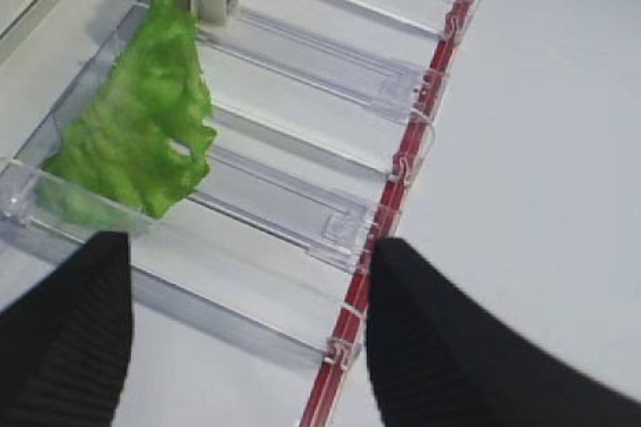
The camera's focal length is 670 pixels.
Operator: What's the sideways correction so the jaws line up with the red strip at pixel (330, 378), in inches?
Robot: right 1.3 inches
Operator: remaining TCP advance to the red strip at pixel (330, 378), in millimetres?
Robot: 132 millimetres
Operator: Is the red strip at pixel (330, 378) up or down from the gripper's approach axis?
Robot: down
